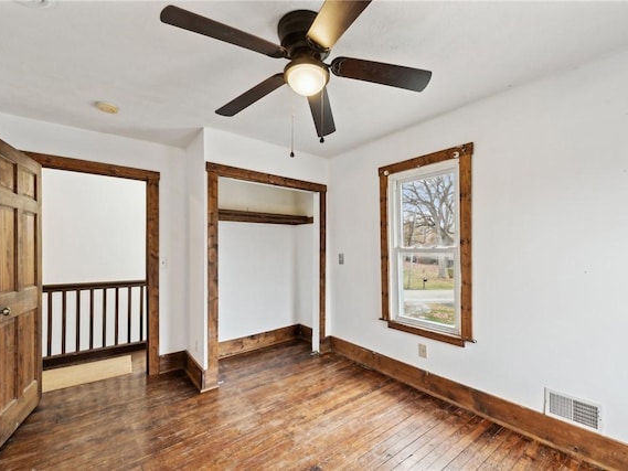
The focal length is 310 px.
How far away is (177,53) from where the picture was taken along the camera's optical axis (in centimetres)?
198

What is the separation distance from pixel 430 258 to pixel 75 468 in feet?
10.3

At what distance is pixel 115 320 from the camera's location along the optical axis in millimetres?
4367

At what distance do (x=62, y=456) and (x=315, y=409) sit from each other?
5.92 feet

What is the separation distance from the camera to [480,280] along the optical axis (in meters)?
2.56

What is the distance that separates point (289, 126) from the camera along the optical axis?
311 centimetres

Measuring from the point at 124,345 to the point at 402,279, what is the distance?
3.77 metres

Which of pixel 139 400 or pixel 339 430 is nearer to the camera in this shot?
pixel 339 430

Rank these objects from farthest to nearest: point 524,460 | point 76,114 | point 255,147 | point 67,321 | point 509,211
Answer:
point 67,321, point 255,147, point 76,114, point 509,211, point 524,460

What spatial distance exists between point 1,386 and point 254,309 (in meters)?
2.47

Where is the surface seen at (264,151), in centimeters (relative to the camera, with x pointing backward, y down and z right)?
(-358, -96, -56)

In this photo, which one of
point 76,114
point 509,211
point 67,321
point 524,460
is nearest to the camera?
point 524,460

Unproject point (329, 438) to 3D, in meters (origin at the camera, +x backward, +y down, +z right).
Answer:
(-2.29, 1.51, 0.12)

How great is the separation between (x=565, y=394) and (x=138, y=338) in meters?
5.09

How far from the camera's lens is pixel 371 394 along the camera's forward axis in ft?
9.69

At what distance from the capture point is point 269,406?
109 inches

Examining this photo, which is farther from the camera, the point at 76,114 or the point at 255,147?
the point at 255,147

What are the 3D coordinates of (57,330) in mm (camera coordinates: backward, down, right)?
(-4379, 1293, -3470)

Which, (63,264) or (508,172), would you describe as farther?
(63,264)

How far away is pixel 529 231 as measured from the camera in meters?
2.28

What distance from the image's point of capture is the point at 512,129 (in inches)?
93.2

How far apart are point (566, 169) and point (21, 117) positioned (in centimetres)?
454

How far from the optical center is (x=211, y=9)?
62.8 inches
